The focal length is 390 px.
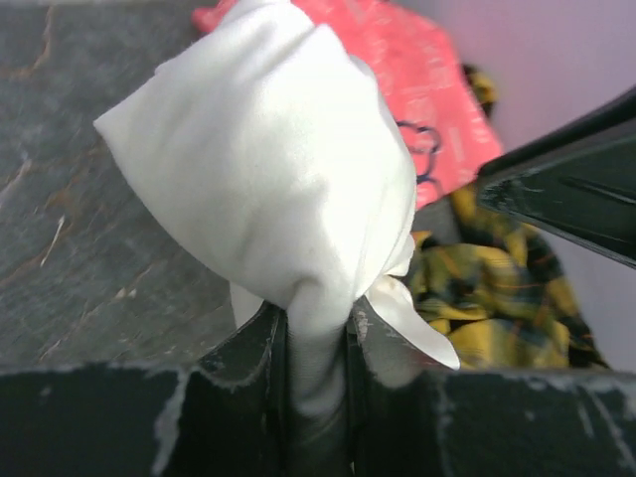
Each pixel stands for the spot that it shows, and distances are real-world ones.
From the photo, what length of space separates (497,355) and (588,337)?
0.24 metres

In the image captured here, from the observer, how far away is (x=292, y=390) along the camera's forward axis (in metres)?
0.09

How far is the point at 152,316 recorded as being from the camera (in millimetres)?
272

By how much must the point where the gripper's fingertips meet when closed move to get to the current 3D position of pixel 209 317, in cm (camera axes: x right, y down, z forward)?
(-8.5, 4.2, 14.7)

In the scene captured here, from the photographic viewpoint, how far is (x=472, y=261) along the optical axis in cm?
40.3

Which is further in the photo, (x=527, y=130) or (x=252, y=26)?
(x=527, y=130)

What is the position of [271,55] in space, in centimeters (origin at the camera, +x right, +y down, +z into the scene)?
(-1.3, -4.6, 9.8)

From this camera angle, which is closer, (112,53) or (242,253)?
(242,253)

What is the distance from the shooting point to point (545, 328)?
445 millimetres

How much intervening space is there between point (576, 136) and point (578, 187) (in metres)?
0.03

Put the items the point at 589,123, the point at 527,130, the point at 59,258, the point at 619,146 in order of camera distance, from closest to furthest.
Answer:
the point at 619,146, the point at 589,123, the point at 59,258, the point at 527,130

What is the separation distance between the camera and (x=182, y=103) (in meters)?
0.10

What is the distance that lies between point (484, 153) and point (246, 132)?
1.608 ft

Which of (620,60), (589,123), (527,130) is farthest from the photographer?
(527,130)

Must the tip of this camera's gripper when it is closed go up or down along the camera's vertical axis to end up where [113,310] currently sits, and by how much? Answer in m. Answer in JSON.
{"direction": "down", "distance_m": 0.030}

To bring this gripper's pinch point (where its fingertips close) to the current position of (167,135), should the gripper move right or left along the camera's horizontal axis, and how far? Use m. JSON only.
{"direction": "left", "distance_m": 0.037}

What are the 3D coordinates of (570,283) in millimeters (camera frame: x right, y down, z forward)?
(367, 68, 571)

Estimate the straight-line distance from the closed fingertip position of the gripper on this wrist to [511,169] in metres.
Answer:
0.10

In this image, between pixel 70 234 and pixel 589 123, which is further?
pixel 70 234

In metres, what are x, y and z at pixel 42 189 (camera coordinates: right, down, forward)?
(-0.183, -0.031, 0.248)

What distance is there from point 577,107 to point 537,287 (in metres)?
0.24

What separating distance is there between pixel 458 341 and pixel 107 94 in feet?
1.25

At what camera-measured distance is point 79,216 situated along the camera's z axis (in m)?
0.26

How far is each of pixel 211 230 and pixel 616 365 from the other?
2.276ft

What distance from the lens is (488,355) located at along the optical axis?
39.3cm

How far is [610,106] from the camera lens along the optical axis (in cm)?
17.4

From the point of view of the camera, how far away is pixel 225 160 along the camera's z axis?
0.09m
